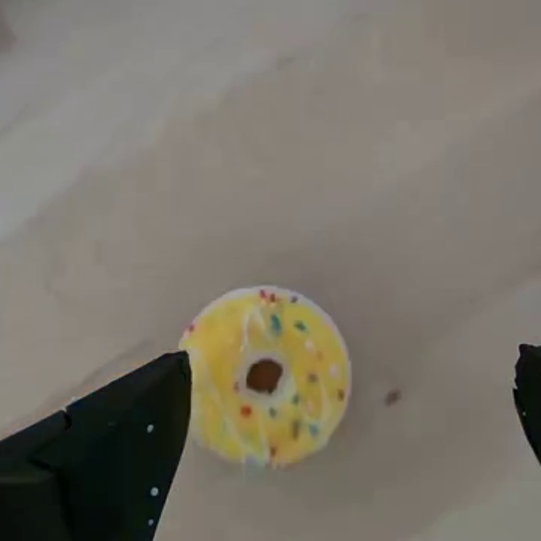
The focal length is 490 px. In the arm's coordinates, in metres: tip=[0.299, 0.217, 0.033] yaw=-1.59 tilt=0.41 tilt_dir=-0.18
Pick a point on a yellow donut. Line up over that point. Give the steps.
Yellow donut: pixel (262, 340)
Where the gripper would land: (325, 342)
Error right in the image ≈ -0.021 m
Error up in the image ≈ 0.003 m
Image right, in the arm's axes = (cos(yaw), sin(yaw)) = (cos(-1.59), sin(-1.59)) = (-0.019, -1.000)
Image up, in the arm's axes = (-sin(yaw), cos(yaw)) = (1.000, -0.019)
Move = error right · image right + error up · image up = -0.021 · (-0.019, -1.000) + 0.003 · (1.000, -0.019) = (0.003, 0.021) m
New position = tip + move = (0.299, 0.217) + (0.003, 0.021) = (0.302, 0.238) m
Length of the move = √(0.003² + 0.021²) = 0.021 m
Lined up before the move (within 0.02 m)? 0.021 ≥ 0.02, so no
